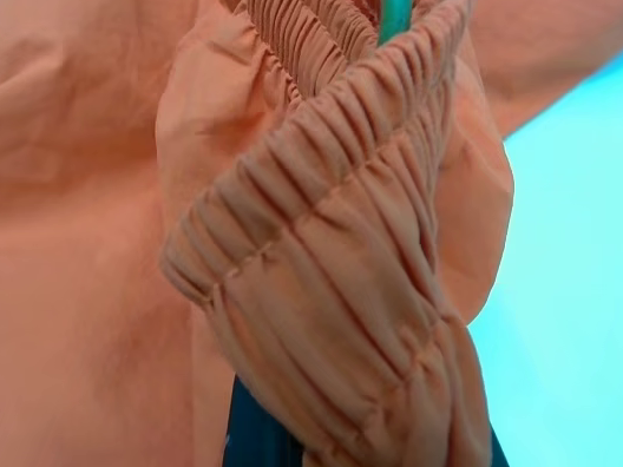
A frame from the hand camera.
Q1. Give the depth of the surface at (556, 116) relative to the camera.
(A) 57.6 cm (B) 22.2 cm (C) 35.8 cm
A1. B

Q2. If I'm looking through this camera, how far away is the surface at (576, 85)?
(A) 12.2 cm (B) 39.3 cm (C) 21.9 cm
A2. C

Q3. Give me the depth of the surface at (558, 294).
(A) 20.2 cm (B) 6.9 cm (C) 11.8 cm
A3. A

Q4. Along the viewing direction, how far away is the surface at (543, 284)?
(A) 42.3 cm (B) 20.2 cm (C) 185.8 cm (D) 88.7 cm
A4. B

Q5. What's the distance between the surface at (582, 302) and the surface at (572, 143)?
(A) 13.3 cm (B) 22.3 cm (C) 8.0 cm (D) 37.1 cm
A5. C

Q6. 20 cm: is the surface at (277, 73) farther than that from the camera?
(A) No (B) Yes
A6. A

